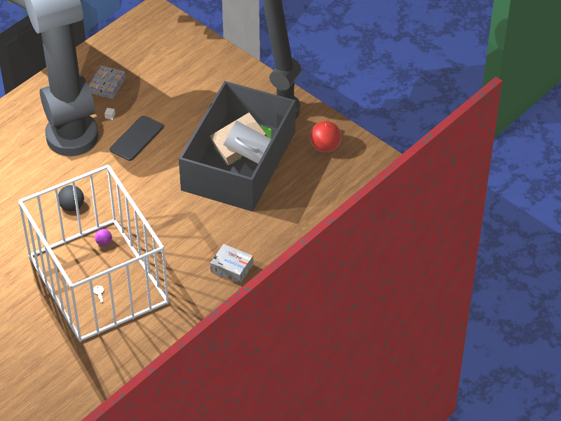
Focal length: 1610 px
Please tell me whether the box @ [231, 263] or pixel [351, 92] is farther from the camera.
Answer: pixel [351, 92]
Measure the straight-line distance from the phone @ [136, 137] to the box @ [231, 263]. I need it in feet.
Answer: 1.7
Determine whether the ball @ [69, 198] is positioned at a distance of less than 7 ft from the camera.
Answer: nope
